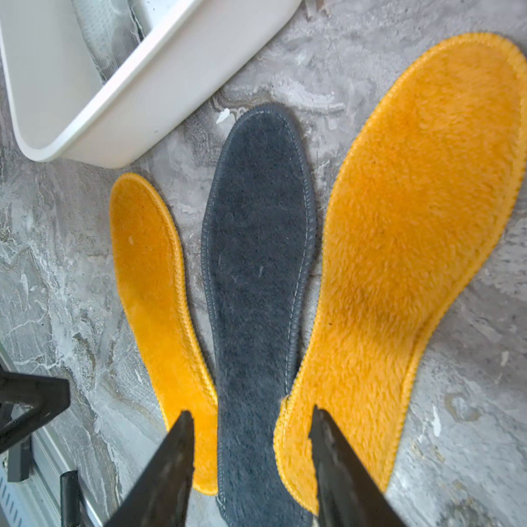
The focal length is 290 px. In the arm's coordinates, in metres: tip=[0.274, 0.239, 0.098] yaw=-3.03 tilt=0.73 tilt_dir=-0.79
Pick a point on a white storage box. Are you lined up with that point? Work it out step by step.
White storage box: at (84, 119)
Spot straight below the gripper: (324, 371)
Error right in the picture: about -0.129 m
Error up in the picture: about 0.137 m
Picture right, in the arm's axes = (cos(yaw), sin(yaw)) = (cos(-3.03), sin(-3.03)) = (-0.994, -0.111)
Picture up, in the arm's axes = (-sin(yaw), cos(yaw)) = (0.111, -0.994)
Move = error right * picture right + error up * picture up = -0.129 * (-0.994, -0.111) + 0.137 * (0.111, -0.994) = (0.143, -0.122) m
Target = tip + move = (0.274, 0.239) + (0.143, -0.122) = (0.417, 0.117) m
Length of the move = sqrt(0.143^2 + (-0.122)^2) = 0.188 m
Lined up (within 0.02 m)? 0.188 >= 0.02, so no
